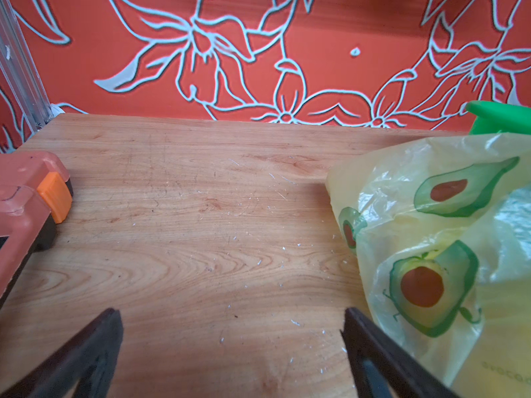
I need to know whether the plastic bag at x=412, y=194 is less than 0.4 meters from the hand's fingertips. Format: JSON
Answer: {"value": true}
